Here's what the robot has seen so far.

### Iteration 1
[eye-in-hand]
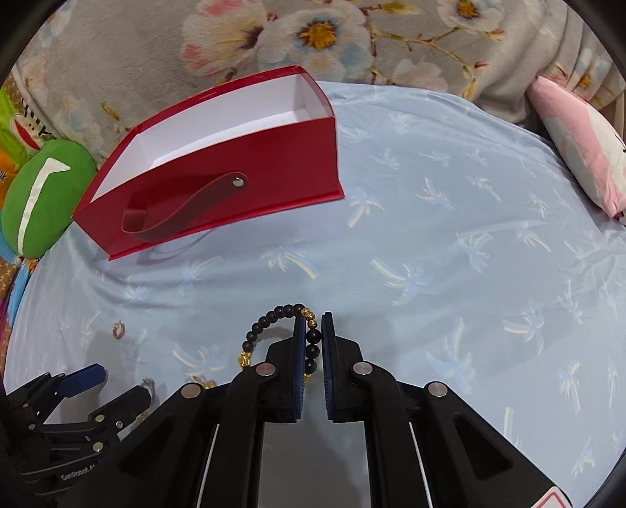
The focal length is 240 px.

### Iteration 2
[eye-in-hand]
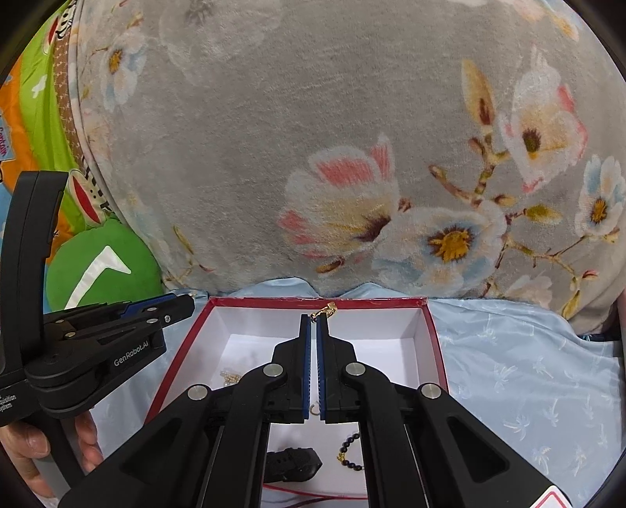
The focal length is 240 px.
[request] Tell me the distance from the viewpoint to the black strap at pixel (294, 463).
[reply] 17.7 cm
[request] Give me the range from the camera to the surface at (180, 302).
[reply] 16.3 cm
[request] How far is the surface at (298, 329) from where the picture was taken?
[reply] 37.1 cm
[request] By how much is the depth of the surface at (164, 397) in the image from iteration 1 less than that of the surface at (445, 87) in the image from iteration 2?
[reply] 4.4 cm
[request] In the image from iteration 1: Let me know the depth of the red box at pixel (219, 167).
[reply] 19.3 cm
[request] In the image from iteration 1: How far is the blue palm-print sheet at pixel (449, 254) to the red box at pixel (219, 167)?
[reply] 21.8 cm
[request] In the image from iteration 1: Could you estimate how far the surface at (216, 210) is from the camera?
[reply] 23.4 cm
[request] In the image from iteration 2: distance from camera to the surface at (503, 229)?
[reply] 27.3 cm
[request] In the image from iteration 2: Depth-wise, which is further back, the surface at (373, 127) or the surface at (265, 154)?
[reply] the surface at (265, 154)
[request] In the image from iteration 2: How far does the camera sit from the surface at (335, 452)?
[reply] 22.8 cm
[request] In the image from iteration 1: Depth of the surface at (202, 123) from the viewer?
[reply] 35.1 cm
